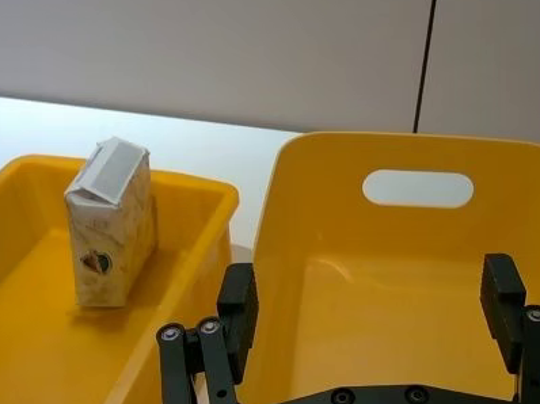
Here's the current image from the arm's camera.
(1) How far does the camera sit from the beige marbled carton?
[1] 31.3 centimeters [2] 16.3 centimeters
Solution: 1
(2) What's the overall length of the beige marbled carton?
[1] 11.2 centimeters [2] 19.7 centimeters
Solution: 1
